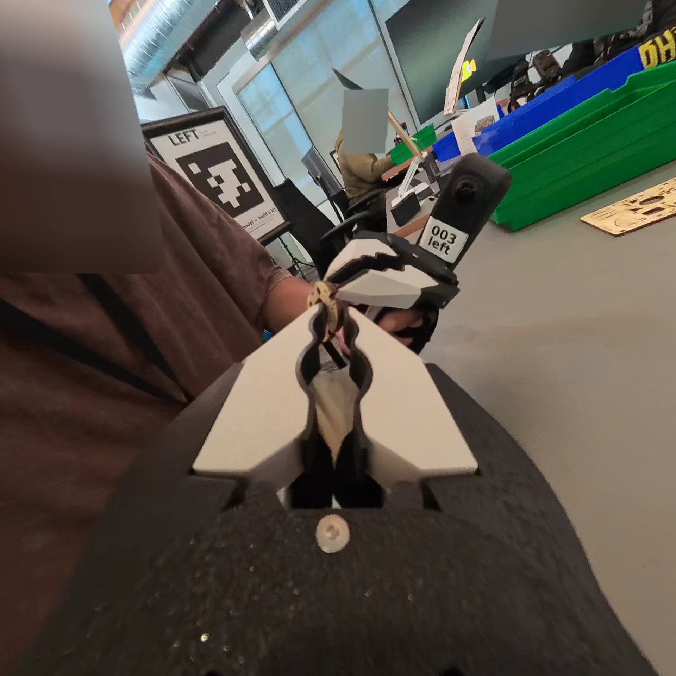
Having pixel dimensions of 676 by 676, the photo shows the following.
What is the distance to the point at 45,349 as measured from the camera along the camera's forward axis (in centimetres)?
20.7

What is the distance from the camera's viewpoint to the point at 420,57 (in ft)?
9.639

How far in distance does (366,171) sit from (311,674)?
2328 mm

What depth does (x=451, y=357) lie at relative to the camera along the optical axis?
1.071 feet

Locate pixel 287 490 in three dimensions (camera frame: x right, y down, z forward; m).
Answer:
(-0.045, 0.135, 0.251)

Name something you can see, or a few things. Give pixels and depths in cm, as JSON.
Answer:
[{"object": "desk", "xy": [548, 329], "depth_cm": 28.4}]

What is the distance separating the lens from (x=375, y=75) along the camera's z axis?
419.5cm

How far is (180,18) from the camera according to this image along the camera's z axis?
2.610m

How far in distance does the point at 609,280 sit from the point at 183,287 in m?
0.453

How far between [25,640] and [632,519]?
35.0 centimetres

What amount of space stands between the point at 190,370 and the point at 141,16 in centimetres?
403.3

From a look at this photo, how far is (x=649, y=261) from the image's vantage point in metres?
0.285

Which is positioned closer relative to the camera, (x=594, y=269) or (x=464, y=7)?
(x=594, y=269)

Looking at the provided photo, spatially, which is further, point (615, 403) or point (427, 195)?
point (427, 195)

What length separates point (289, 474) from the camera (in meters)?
0.071

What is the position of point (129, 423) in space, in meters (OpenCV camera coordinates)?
(-0.174, 0.072, 0.237)

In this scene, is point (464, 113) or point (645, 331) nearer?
point (645, 331)

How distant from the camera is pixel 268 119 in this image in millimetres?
4626
